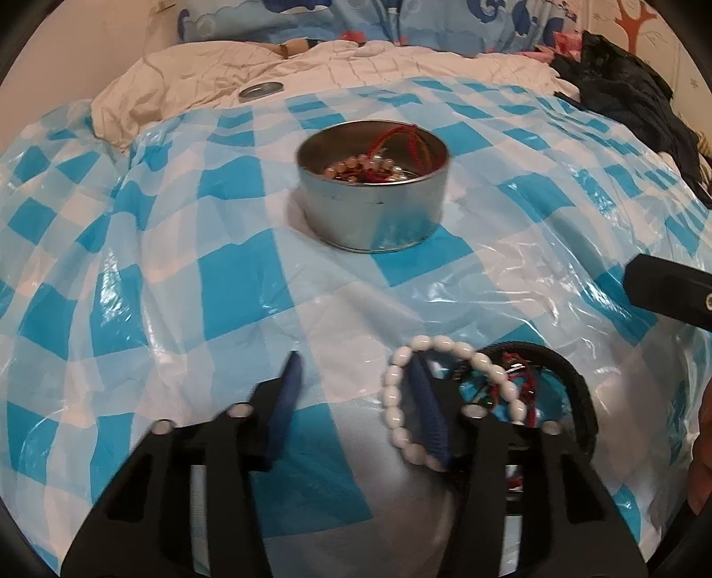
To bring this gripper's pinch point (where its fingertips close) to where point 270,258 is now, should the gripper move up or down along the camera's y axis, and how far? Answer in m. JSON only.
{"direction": "up", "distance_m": 0.052}

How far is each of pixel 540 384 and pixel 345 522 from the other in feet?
0.346

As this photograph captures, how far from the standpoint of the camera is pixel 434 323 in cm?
12.9

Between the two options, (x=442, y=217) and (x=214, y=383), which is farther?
(x=442, y=217)

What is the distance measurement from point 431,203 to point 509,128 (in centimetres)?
25.7

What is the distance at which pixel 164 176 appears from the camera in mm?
212

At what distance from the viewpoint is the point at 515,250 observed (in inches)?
5.91

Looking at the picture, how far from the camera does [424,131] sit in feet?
0.549

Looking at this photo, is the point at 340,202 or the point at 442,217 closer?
the point at 340,202

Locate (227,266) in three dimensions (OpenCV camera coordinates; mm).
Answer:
(-75, -14, 151)

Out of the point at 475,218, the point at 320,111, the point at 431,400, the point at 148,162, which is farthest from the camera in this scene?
the point at 320,111

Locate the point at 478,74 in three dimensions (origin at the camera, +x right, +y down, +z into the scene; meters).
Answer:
(0.337, -0.584, 0.512)

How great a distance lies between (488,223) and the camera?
16.7cm

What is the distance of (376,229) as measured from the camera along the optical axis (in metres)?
0.150

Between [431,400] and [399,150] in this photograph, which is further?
[399,150]

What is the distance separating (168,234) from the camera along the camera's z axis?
0.168m

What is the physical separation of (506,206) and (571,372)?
0.124 metres

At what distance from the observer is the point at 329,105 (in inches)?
13.47

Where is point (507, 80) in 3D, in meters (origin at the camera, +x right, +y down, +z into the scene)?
(0.429, -0.587, 0.508)

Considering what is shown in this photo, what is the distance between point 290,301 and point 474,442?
0.106 m

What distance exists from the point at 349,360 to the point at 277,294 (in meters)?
0.051

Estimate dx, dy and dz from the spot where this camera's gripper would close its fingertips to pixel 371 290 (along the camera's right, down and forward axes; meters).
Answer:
(0.009, -0.034, 0.007)

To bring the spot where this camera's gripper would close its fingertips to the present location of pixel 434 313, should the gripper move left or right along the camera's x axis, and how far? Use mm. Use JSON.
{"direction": "right", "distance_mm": 40}

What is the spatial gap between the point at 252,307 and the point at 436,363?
97mm

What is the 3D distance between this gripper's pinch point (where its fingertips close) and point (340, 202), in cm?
8.1

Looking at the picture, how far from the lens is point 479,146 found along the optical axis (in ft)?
0.725

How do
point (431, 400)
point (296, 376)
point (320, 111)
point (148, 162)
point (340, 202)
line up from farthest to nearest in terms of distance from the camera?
1. point (320, 111)
2. point (148, 162)
3. point (340, 202)
4. point (296, 376)
5. point (431, 400)
